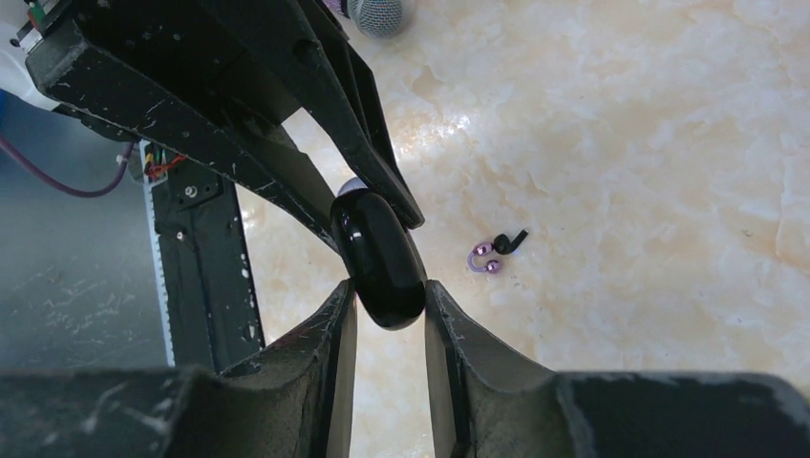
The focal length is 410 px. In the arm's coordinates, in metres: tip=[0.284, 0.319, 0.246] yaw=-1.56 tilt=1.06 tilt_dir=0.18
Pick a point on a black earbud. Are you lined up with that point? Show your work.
Black earbud: pixel (504, 247)
Spot straight below the gripper: (394, 288)
Error right in the image ≈ 0.026 m
Error up in the image ≈ 0.042 m
Image right, in the arm's axes = (cos(yaw), sin(yaw)) = (cos(-1.56), sin(-1.56)) = (0.011, -1.000)
Image up, in the arm's axes = (-sin(yaw), cos(yaw)) = (1.000, 0.011)
Move = error right · image right + error up · image up = 0.026 · (0.011, -1.000) + 0.042 · (1.000, 0.011) = (0.042, -0.026) m
Target = tip + move = (0.284, 0.319) + (0.042, -0.026) = (0.326, 0.293) m
Distance to move = √(0.042² + (-0.026)²) = 0.049 m
Lined up (within 0.02 m)? 0.049 ≥ 0.02, so no
